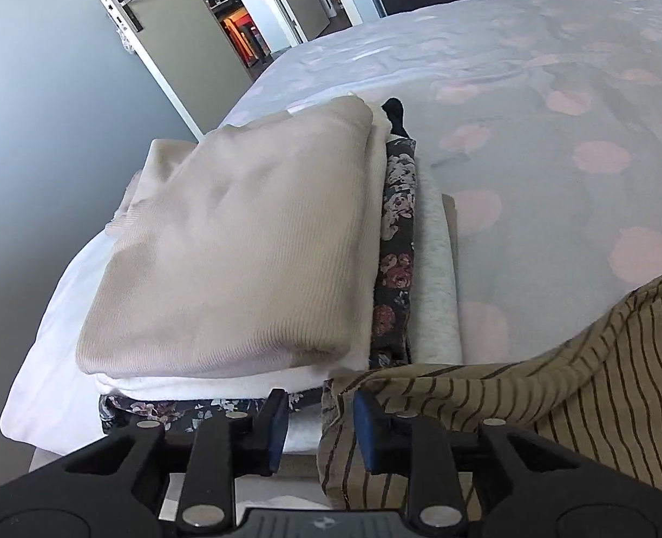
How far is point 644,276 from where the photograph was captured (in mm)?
260

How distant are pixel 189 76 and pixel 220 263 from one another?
6.217ft

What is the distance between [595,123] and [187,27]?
1.978 meters

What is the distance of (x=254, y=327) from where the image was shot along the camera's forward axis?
16.9cm

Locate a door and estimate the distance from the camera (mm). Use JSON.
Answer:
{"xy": [170, 44], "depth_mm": 1591}

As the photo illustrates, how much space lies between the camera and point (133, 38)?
138.4 centimetres

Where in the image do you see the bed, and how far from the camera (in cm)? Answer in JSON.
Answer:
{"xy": [563, 103], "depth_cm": 45.9}

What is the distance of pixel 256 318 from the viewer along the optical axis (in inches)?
6.70

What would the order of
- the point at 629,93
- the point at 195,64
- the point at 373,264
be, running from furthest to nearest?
the point at 195,64 > the point at 629,93 > the point at 373,264

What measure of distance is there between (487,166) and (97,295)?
1.326 ft

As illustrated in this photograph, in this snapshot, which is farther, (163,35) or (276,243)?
(163,35)

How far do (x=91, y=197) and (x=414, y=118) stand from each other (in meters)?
1.261

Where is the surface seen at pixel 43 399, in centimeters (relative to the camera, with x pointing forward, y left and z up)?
(32.6, 30.2, -13.0)

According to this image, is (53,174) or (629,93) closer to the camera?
(629,93)

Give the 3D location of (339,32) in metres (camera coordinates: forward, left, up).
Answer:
(1.146, -0.028, 0.768)

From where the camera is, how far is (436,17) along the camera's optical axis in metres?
0.921

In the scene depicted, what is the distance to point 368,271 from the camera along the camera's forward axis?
20.9 centimetres

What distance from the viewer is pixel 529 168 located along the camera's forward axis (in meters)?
0.397

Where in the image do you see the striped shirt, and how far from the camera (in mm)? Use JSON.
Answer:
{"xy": [619, 400], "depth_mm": 195}

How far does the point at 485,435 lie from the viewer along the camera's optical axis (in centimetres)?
8.5
